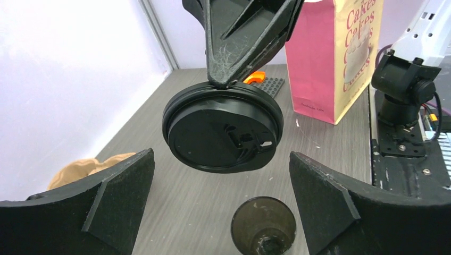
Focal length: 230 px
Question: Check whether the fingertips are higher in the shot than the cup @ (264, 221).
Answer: Yep.

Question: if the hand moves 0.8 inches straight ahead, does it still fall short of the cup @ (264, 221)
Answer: Yep.

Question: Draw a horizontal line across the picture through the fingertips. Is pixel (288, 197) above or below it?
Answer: Below.

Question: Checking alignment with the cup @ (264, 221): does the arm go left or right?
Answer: Right.

